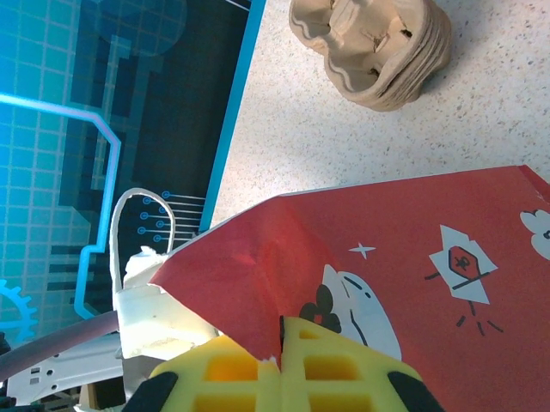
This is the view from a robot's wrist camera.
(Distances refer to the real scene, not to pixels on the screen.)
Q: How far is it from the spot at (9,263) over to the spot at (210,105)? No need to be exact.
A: about 51 centimeters
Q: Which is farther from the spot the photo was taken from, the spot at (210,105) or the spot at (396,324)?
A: the spot at (210,105)
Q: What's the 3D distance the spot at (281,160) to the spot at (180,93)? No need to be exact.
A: about 30 centimeters
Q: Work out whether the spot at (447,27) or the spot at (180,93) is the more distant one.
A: the spot at (180,93)
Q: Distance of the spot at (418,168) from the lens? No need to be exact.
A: about 36 centimeters
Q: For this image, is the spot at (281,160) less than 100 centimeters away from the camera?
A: yes
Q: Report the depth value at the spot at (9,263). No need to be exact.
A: about 65 centimeters
